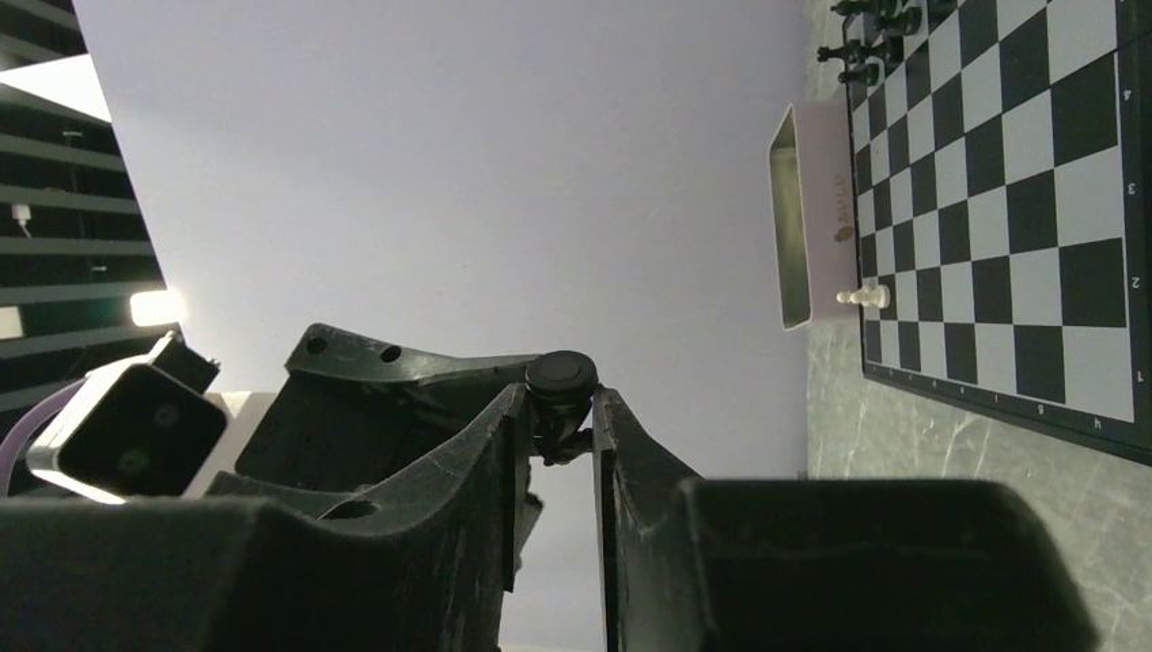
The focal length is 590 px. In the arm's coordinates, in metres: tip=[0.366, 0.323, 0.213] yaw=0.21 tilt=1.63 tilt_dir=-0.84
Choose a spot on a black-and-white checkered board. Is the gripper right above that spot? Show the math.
Black-and-white checkered board: at (997, 143)
Going straight down, the gripper lands at: (576, 397)
Gap right in the picture ≈ 0.125 m
Gap up in the picture ≈ -0.121 m, after correcting for the viewing angle (in raw pixels, the point is above the landing spot)
Picture right, in the arm's axes = (cos(yaw), sin(yaw)) = (cos(0.21), sin(0.21)) = (0.978, 0.208)
Picture up, in the arm's axes = (-sin(yaw), cos(yaw)) = (-0.208, 0.978)
Move = gap right × picture right + gap up × picture up = 0.125 × (0.978, 0.208) + (-0.121) × (-0.208, 0.978) = (0.147, -0.092) m
Goal = tip + move = (0.366, 0.323) + (0.147, -0.092) = (0.513, 0.231) m
Distance to move = √(0.147² + (-0.092)²) = 0.173 m
Lined up (within 0.02 m)? 0.173 ≥ 0.02, so no
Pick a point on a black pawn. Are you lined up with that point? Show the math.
Black pawn: at (866, 74)
Going straight down, the gripper lands at: (576, 397)
Gap right in the picture ≈ 0.237 m
Gap up in the picture ≈ -0.230 m, after correcting for the viewing angle (in raw pixels, the point is above the landing spot)
Picture right, in the arm's axes = (cos(yaw), sin(yaw)) = (cos(0.21), sin(0.21)) = (0.978, 0.208)
Picture up, in the arm's axes = (-sin(yaw), cos(yaw)) = (-0.208, 0.978)
Move = gap right × picture right + gap up × picture up = 0.237 × (0.978, 0.208) + (-0.230) × (-0.208, 0.978) = (0.280, -0.176) m
Goal = tip + move = (0.366, 0.323) + (0.280, -0.176) = (0.646, 0.147) m
Distance to move = √(0.280² + (-0.176)²) = 0.331 m
Lined up (within 0.02 m)? 0.331 ≥ 0.02, so no
